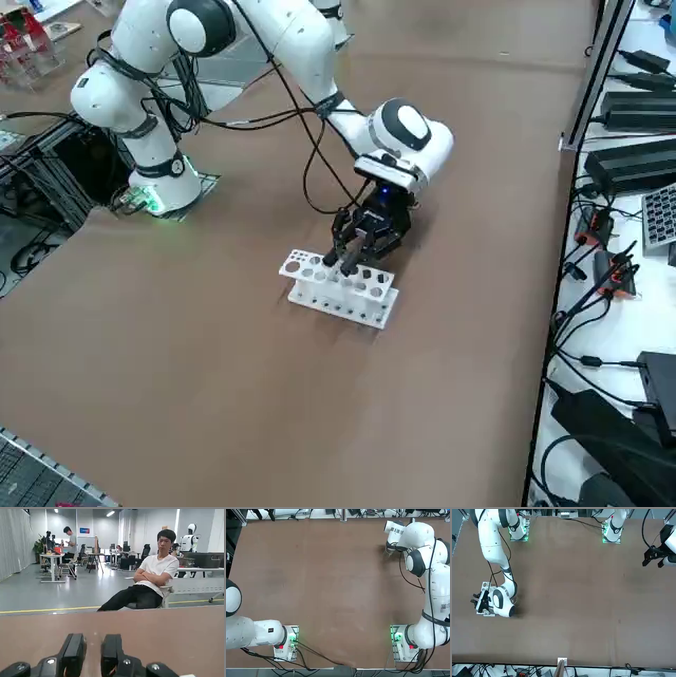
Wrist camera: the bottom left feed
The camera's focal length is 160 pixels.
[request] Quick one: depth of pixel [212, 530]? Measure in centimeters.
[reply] About 439.4 centimeters.
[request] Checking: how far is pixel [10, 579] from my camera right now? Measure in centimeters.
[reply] About 449.1 centimeters.
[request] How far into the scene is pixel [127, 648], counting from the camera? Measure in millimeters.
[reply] About 432 millimeters.
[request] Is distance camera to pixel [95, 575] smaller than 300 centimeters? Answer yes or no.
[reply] No.
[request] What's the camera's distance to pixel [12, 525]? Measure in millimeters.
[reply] About 4912 millimeters.
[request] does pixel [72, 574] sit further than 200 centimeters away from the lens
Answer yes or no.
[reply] Yes.
